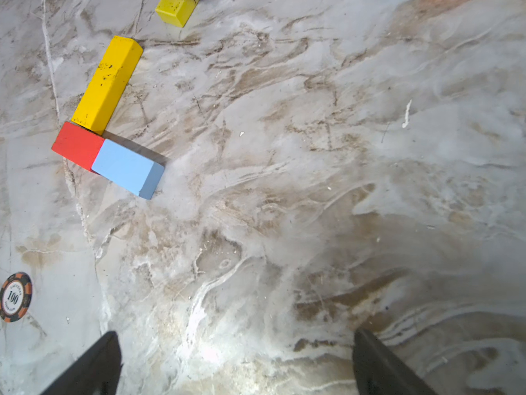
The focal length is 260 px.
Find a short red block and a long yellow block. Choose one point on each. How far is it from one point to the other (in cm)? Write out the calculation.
Short red block: at (77, 144), depth ≈ 23.9 cm
Long yellow block: at (98, 102), depth ≈ 24.4 cm
Difference in the image plane ≈ 4.1 cm
Depth difference = 24.4 − 23.9 = 0.5 cm
Distance = √(difference in the image plane² + depth difference²) = √(4.1² + 0.5²) = 4.1 cm
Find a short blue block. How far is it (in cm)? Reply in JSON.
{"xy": [119, 164], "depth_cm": 21.7}
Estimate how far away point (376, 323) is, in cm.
14.8
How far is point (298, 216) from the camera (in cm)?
17.5
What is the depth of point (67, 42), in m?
0.307
